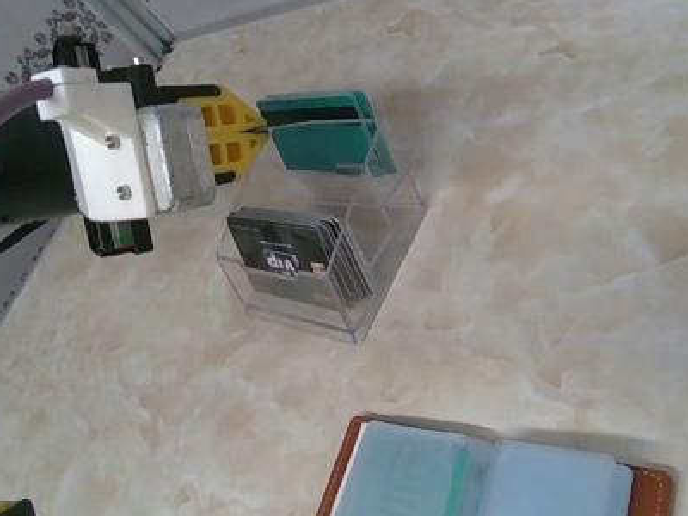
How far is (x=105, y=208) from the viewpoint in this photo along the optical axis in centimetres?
27.6

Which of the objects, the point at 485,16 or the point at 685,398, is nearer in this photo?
the point at 685,398

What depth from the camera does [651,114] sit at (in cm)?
35.4

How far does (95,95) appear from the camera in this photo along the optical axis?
0.251 meters

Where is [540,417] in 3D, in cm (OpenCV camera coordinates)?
(8.8, 7.1, 29.9)

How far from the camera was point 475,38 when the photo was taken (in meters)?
0.478

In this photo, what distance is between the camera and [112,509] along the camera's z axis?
429mm

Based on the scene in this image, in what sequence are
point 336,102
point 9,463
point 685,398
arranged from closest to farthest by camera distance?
point 685,398 → point 336,102 → point 9,463

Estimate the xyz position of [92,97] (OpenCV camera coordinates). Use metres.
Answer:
(-0.092, -0.058, 0.251)

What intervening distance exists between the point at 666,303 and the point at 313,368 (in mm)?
195

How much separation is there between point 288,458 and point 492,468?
5.13 inches

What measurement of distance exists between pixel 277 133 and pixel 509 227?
6.45 inches

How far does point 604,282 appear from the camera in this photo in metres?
0.317

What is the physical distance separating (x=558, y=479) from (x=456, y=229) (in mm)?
168

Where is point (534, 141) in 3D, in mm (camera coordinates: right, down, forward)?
(111, -67, 392)

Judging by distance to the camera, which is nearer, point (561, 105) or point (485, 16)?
point (561, 105)

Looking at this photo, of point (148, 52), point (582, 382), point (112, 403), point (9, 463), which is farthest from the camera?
point (148, 52)

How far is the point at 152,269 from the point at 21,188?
0.259m

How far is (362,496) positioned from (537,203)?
7.04 inches

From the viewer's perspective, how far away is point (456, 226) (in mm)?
391

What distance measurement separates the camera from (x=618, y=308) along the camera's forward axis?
306mm

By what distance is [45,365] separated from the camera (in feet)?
1.892
